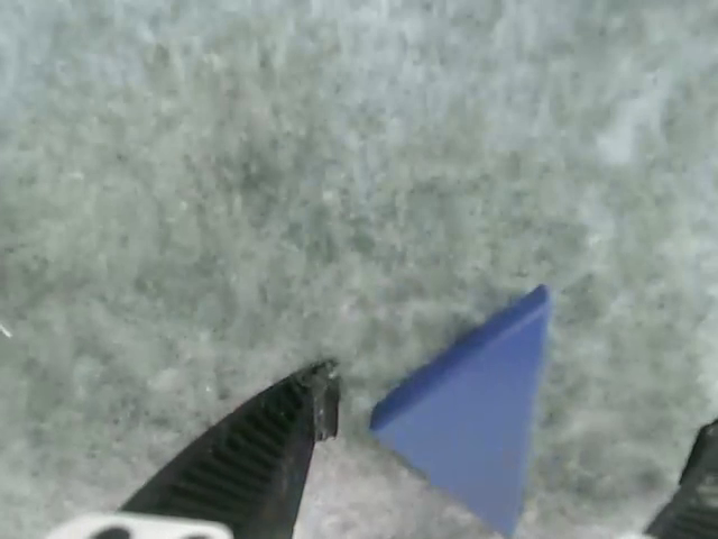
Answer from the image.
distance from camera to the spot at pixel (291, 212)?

approx. 105 millimeters

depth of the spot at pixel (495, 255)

approx. 107 millimeters

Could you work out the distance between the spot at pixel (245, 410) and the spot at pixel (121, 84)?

approx. 65 millimeters

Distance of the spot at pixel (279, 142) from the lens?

approx. 98 millimeters

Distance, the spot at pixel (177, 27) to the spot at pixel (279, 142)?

approx. 26 millimeters

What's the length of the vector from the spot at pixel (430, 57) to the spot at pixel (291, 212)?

approx. 40 millimeters

